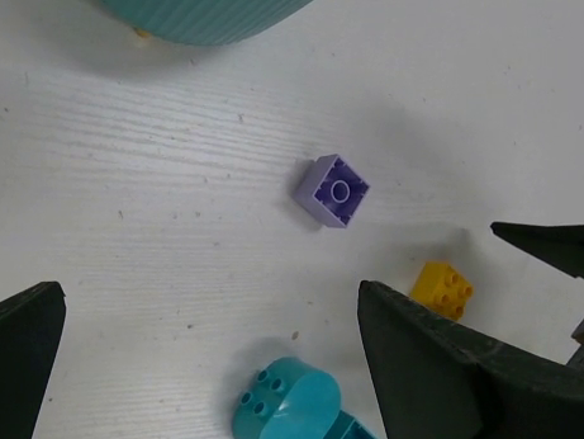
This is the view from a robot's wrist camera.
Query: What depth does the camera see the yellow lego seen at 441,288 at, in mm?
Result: The depth of the yellow lego seen at 441,288 is 337 millimeters.
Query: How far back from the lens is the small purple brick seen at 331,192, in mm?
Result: From where the picture was taken, the small purple brick seen at 331,192 is about 292 millimeters away.
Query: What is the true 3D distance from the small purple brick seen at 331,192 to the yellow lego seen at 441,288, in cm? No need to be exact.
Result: The actual distance between the small purple brick seen at 331,192 and the yellow lego seen at 441,288 is close to 11 centimeters.
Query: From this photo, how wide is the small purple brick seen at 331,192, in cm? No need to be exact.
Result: The physical width of the small purple brick seen at 331,192 comes out to 4 centimeters.
